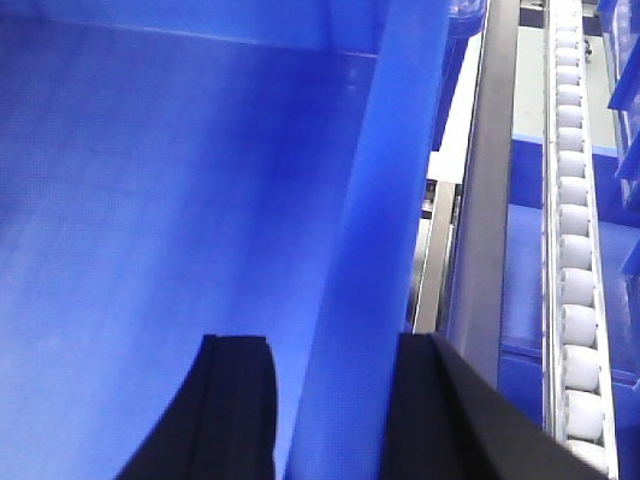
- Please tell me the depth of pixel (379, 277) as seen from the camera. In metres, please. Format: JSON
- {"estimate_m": 0.139}
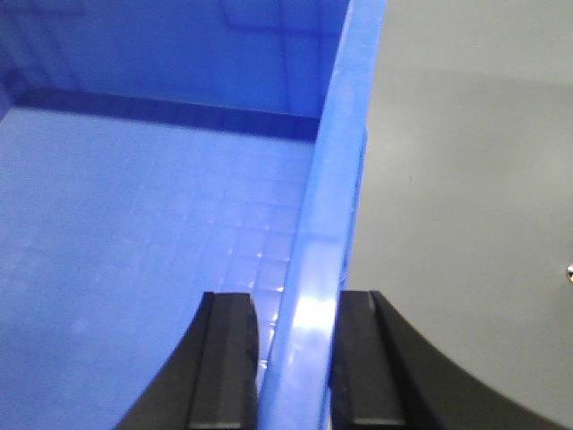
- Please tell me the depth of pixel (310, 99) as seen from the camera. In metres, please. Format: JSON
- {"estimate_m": 0.345}
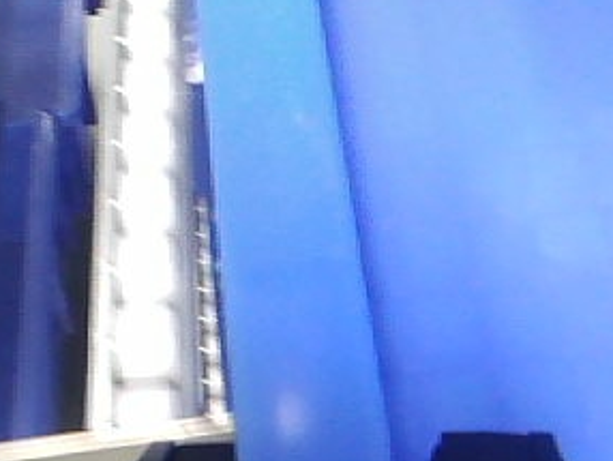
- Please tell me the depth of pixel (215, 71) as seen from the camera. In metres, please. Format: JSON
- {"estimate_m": 0.141}
